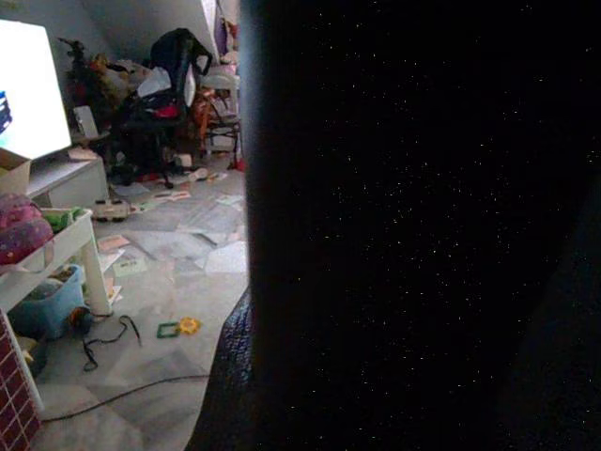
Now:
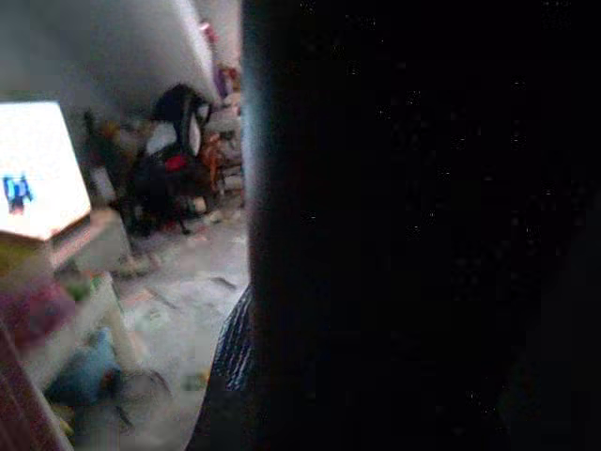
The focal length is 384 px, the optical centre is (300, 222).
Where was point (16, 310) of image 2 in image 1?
out of view
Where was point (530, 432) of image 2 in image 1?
out of view
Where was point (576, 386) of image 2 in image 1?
out of view
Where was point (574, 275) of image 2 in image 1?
out of view
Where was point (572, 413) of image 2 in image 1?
out of view
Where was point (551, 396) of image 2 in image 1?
out of view
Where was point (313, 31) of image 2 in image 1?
out of view
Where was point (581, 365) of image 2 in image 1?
out of view
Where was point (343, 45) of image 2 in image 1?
out of view
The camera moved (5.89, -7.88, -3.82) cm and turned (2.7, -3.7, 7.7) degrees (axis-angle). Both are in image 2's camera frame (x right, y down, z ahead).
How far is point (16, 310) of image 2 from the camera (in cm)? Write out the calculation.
Match in image 1: out of view, so can't triangulate
Depth by eye ≈ 94.9 cm
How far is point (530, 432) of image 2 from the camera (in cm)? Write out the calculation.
Match in image 1: out of view, so can't triangulate
Depth by eye ≈ 6.8 cm
